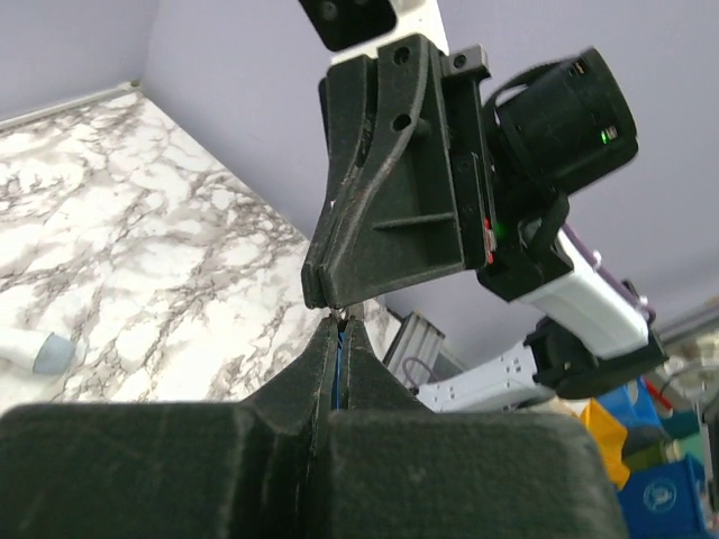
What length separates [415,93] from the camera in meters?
0.177

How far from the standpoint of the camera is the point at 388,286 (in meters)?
0.157

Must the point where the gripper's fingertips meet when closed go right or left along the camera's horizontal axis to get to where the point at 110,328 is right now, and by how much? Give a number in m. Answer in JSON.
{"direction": "left", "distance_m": 0.342}

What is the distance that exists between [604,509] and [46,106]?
940mm

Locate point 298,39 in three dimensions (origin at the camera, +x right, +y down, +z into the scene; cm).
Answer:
(-10.8, -39.5, 73.4)

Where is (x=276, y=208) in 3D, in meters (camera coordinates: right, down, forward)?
(-0.184, -0.143, 0.947)

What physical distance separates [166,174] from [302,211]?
10.61 inches

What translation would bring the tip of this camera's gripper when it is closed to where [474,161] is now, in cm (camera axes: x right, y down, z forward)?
(5.4, -6.8, 3.9)

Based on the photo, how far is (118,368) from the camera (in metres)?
0.583

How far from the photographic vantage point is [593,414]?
1050 millimetres

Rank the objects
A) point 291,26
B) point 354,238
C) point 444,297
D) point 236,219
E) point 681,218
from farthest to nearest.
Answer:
point 444,297, point 236,219, point 291,26, point 681,218, point 354,238

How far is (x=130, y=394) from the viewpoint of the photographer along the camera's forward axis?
1.887ft

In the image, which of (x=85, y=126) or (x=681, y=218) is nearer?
(x=681, y=218)

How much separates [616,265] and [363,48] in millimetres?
674

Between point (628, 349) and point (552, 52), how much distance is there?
0.413 meters

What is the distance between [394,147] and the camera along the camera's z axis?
0.167 m

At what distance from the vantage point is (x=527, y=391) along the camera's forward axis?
53.8cm

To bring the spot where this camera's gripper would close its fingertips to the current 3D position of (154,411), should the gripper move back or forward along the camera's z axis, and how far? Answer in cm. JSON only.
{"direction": "back", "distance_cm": 11.6}

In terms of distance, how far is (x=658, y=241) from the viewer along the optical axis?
0.686 m

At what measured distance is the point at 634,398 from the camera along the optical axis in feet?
3.793

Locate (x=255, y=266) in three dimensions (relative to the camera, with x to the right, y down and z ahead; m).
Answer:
(-0.195, -0.015, 0.803)

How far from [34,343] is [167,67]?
606 millimetres

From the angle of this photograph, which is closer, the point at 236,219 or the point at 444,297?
the point at 236,219

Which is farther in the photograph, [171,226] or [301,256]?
[301,256]

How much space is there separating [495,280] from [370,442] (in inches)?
11.66

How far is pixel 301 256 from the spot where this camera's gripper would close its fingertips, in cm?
74.2

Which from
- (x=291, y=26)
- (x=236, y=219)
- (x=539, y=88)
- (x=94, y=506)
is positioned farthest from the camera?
(x=236, y=219)
